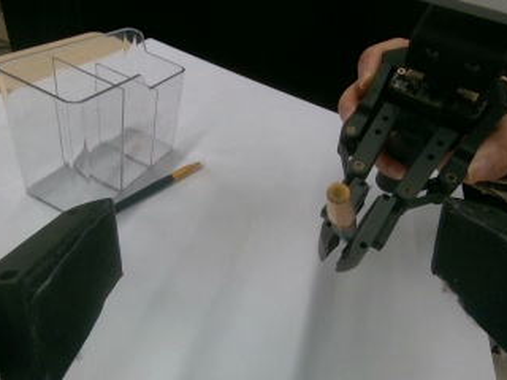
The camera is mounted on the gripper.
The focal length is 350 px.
> Ignore everything else; how wide is the organizer? (in cm) A rough figure will do. Number only.
13
> Need the closer of the organizer and the pencil at x=184, y=170 to the camera.
organizer
